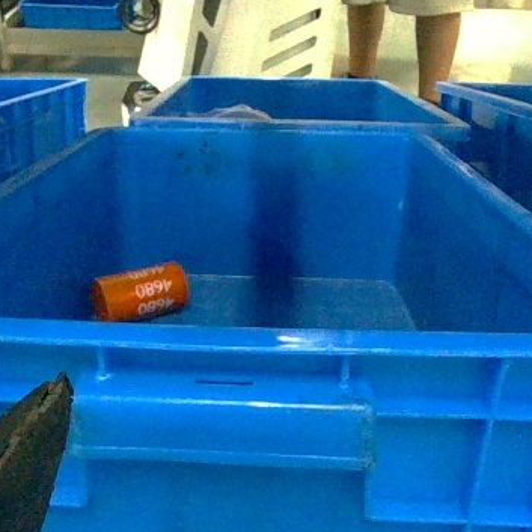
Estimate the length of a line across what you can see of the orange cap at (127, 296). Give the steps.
True size: about 8.8 cm
Edge pixels: (92, 304), (188, 284)
Size in the image = sqrt((188 - 92)^2 + (304 - 284)^2) = 98 px
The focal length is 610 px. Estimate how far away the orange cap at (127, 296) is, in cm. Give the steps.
Distance from the camera = focal length * true size / size in the image = 610 * 8.8 / 98 = 54.8 cm
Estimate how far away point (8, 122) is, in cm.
74.4
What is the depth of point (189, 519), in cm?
24.0
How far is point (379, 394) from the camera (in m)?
0.212
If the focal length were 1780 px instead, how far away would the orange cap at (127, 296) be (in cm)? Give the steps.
Distance from the camera = focal length * true size / size in the image = 1780 * 8.8 / 98 = 159.8 cm
